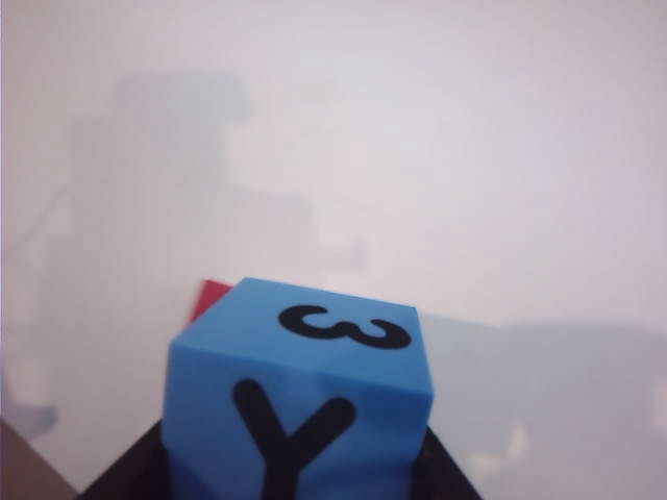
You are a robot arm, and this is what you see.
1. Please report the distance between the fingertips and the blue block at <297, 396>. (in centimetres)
1.0 centimetres
